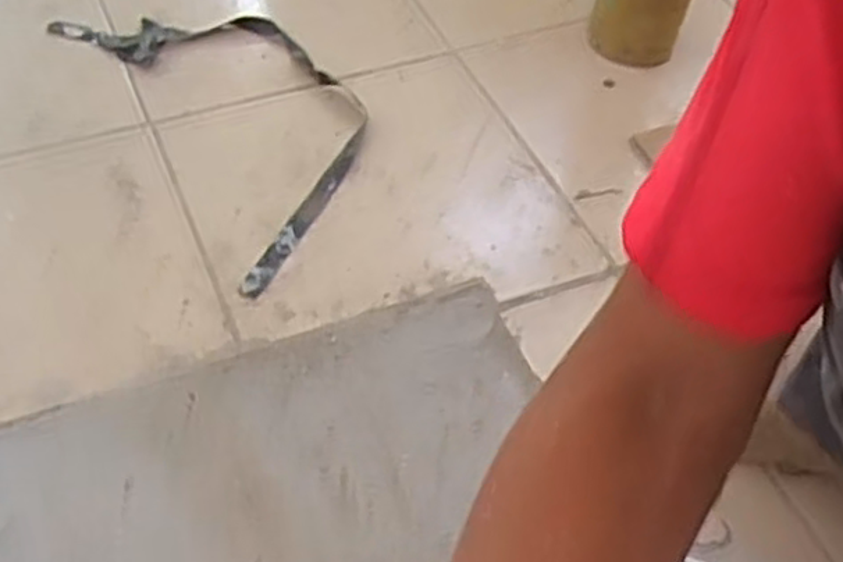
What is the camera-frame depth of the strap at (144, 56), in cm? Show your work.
Edge pixels: (51, 21), (256, 298)
Real size across the view ~ 31.6 cm
Apparent size = sqrt((256 - 51)**2 + (298 - 21)**2) = 345 px
Focal length ~ 910 px
Distance from the camera = focal length * real size / apparent size = 910 * 31.6 / 345 = 83.4 cm
